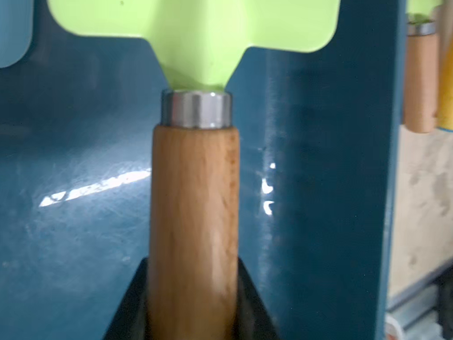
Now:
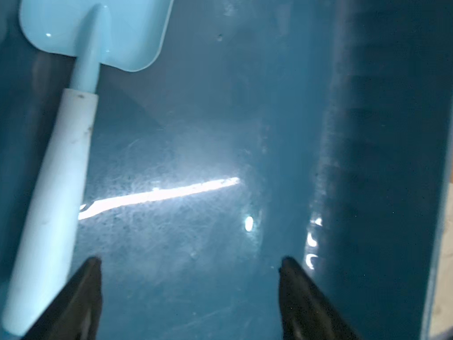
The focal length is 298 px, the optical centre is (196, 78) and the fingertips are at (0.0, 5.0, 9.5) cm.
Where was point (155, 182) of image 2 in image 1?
[62, 191]
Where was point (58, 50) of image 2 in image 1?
out of view
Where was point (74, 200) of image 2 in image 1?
out of view
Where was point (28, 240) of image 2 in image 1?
out of view
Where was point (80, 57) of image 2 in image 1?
out of view
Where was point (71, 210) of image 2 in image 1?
out of view
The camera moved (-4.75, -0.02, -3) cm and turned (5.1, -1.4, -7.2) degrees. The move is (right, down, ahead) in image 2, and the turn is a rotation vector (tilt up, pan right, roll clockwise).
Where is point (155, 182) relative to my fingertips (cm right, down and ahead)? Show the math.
Same point in image 1: (62, 191)
Lens distortion: small
With the camera's turn undone = (62, 191) rotated by (-5.1, 1.4, 7.2) degrees = (51, 203)
Disparity in x = 51 - 155 = -104 px
Pixels from centre = 51 - 196 = -145 px
Depth = (focal length · move right - pixels from centre · move ahead) / disparity = (298 · (-4.75) - (-145) · (-3)) / (-104) = (-1415.5 - 435) / (-104) = -1850.5 / (-104) = 17.8 cm
Right of the camera ≈ -2.4 cm
Down from the camera ≈ 5.9 cm
Offset = (right, down, depth) - fingertips = (-2.4, 5.9, 17.8) - (0.0, 5.0, 9.5) = (-2.4, 0.9, 8.3) cm
Between the fingers? no
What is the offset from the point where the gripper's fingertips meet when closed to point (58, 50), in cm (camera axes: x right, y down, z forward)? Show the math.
Same point in image 1: out of view, so can't triangulate
Estimated depth ≈ 14.9 cm
Right of the camera = (x - centre x) · depth / focal length = (58 - 196) · 14.9 / 298 = -6.9 cm
Down from the camera = (y - centre y) · depth / focal length = (50 - 78) · 14.9 / 298 = -1.4 cm
Offset = (right, down, depth) - fingertips = (-6.9, -1.4, 14.9) - (0.0, 5.0, 9.5) = (-6.9, -6.4, 5.4) cm
Between the fingers? no
